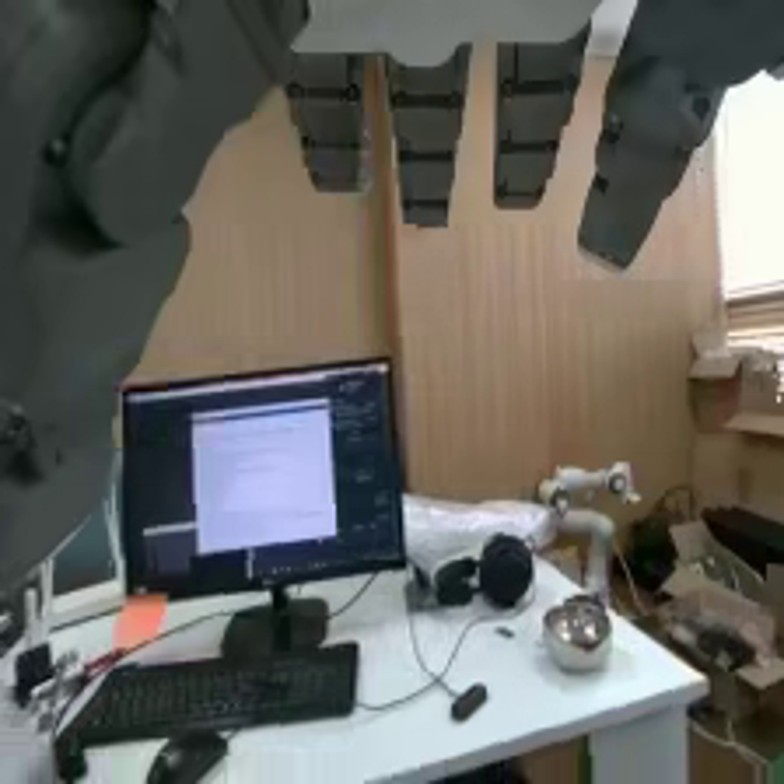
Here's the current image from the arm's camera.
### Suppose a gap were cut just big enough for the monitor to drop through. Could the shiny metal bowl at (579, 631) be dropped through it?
yes

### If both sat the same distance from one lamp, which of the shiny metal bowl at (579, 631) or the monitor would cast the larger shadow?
the monitor

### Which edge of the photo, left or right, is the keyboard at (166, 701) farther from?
right

